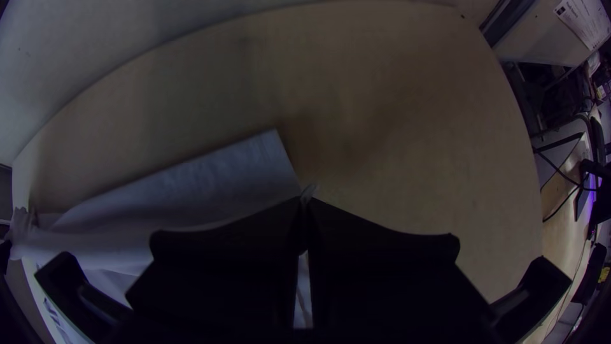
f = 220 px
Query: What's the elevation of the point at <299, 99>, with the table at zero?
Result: 0.000 metres
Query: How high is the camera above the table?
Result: 0.159 metres
